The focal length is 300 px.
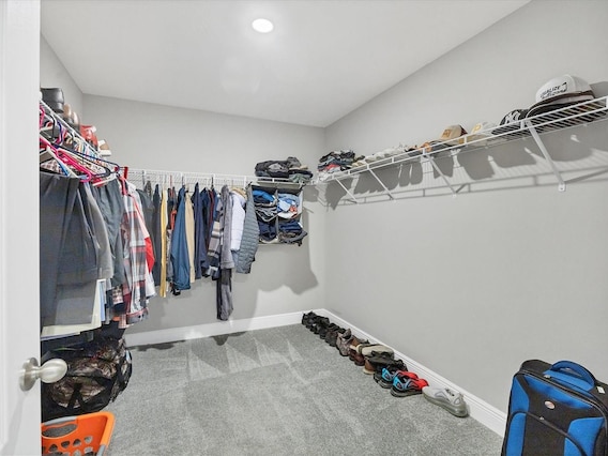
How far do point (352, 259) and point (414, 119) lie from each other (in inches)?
62.2

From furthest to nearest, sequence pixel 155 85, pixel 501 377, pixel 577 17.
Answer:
pixel 155 85 > pixel 501 377 > pixel 577 17

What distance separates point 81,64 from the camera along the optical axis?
242 cm

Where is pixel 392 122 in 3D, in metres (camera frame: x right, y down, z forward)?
(0.81, -0.97, 2.72)

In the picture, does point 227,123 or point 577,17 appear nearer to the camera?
point 577,17

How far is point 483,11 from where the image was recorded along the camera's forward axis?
1735 millimetres

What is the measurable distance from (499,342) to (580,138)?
120cm

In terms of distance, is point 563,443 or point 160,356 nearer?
point 563,443

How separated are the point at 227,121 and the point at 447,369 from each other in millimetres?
3235

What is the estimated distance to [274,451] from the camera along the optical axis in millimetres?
1681

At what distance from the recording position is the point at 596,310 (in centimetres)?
137

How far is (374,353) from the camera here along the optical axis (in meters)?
2.59

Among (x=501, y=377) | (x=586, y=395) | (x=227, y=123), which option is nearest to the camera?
(x=586, y=395)

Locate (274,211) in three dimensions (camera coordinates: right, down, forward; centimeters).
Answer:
(-32, -18, 333)

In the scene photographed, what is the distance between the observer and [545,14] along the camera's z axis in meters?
1.57

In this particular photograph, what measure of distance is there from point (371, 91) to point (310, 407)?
2726 millimetres

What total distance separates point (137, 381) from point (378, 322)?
83.2 inches

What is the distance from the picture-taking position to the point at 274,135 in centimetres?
368

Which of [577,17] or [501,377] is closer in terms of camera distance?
[577,17]

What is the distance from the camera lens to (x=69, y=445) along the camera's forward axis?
155 cm

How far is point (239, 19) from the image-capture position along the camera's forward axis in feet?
6.13

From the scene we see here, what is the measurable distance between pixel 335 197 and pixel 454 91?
1793 millimetres

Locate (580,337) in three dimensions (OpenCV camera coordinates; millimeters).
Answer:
(1356, 538, 1424)
